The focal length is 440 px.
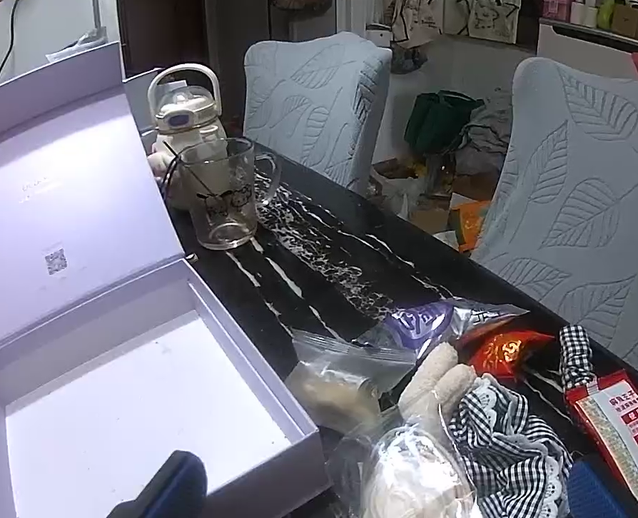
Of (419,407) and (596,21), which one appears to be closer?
(419,407)

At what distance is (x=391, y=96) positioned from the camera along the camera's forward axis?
2.165m

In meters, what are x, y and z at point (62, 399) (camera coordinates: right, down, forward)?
(-0.224, 0.107, 0.313)

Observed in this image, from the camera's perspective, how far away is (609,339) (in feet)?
1.589

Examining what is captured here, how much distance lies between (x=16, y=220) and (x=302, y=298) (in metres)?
0.289

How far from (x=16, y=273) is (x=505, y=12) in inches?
106.62

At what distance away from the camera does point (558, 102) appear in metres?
0.546

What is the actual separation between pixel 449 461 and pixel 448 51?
243.1 cm

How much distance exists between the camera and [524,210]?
1.970ft

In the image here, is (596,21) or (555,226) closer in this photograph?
(555,226)

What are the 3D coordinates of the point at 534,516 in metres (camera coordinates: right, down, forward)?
(0.105, 0.126, 0.169)

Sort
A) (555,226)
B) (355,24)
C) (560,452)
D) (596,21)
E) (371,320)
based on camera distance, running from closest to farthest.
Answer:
(560,452) < (371,320) < (555,226) < (596,21) < (355,24)

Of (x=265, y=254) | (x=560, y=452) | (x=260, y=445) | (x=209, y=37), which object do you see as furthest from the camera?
(x=209, y=37)

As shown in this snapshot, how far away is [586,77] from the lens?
1.739ft

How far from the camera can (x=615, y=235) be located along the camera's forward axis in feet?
1.610

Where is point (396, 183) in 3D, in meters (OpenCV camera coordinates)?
(0.355, -0.363, 2.020)

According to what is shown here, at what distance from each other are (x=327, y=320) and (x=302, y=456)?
172mm

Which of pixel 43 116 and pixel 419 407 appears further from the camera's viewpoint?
pixel 43 116

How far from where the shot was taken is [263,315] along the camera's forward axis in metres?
0.390

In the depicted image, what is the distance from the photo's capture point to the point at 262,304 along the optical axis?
15.89 inches

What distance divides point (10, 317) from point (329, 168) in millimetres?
515

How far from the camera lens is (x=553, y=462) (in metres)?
0.185

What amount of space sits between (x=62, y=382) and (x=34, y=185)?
186mm
